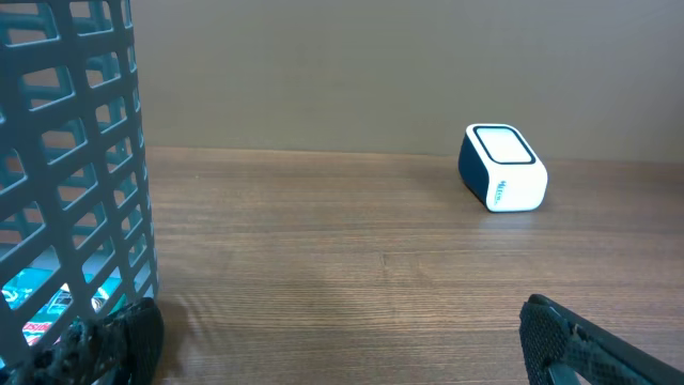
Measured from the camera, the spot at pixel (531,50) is 55.9 centimeters away.
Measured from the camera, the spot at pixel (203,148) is 61.7 centimeters away.
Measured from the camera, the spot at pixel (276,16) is 51.9 centimeters away.
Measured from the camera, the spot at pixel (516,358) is 28.4 centimeters away.
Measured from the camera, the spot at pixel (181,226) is 41.7 centimeters away.
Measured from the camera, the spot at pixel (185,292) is 32.7 centimeters away.
